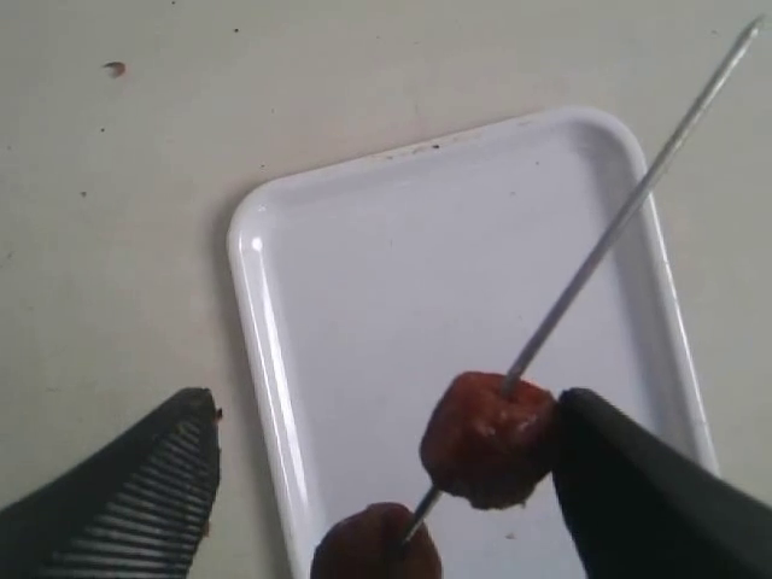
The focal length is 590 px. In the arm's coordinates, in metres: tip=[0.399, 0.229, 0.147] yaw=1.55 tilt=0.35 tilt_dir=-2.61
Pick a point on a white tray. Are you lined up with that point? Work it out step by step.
White tray: pixel (398, 270)
Going straight down, the gripper lands at: (444, 318)
Error right in the image ≈ -0.022 m
Error up in the image ≈ 0.022 m
Image right, in the arm's axes = (cos(yaw), sin(yaw)) = (cos(1.55), sin(1.55)) = (0.021, 1.000)
Image up, in the arm's axes = (-sin(yaw), cos(yaw)) = (-1.000, 0.021)
Move = error right · image right + error up · image up = -0.022 · (0.021, 1.000) + 0.022 · (-1.000, 0.021) = (-0.022, -0.022) m
New position = tip + move = (0.399, 0.229) + (-0.022, -0.022) = (0.377, 0.207) m
Distance to move = √((-0.022)² + (-0.022)²) = 0.031 m
Lined up (within 0.02 m)? 0.031 ≥ 0.02, so no
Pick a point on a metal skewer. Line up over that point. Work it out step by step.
Metal skewer: pixel (703, 101)
Going straight down, the gripper lands at: (444, 318)
Error right in the image ≈ 0.108 m
Error up in the image ≈ 0.098 m
Image right, in the arm's axes = (cos(yaw), sin(yaw)) = (cos(1.55), sin(1.55)) = (0.021, 1.000)
Image up, in the arm's axes = (-sin(yaw), cos(yaw)) = (-1.000, 0.021)
Move = error right · image right + error up · image up = 0.108 · (0.021, 1.000) + 0.098 · (-1.000, 0.021) = (-0.096, 0.110) m
New position = tip + move = (0.399, 0.229) + (-0.096, 0.110) = (0.303, 0.339) m
Distance to move = √((-0.096)² + 0.110²) = 0.146 m
Lined up already (within 0.02 m)? 0.146 ≥ 0.02, so no
